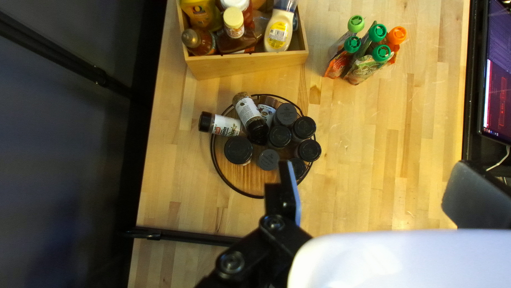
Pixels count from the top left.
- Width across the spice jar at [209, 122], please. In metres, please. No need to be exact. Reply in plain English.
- The true width of the spice jar at [209, 122] is 0.04 meters.
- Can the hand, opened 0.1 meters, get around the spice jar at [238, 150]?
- Yes
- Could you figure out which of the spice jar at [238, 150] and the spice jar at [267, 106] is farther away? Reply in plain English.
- Between the spice jar at [238, 150] and the spice jar at [267, 106], the greater distance from the camera belongs to the spice jar at [267, 106].
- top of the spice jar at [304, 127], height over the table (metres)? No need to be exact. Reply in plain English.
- Measured up from the table, the highest point of the spice jar at [304, 127] is at 0.13 meters.
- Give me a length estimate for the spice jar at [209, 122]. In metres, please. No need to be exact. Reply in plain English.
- Lengthwise, the spice jar at [209, 122] comes in at around 0.09 meters.
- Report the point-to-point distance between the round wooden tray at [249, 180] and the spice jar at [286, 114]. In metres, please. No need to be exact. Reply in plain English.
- The segment joining the round wooden tray at [249, 180] and the spice jar at [286, 114] has a length of 0.20 meters.
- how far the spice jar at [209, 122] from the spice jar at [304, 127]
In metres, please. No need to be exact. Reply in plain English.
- The real-world distance between the spice jar at [209, 122] and the spice jar at [304, 127] is approximately 0.20 meters.
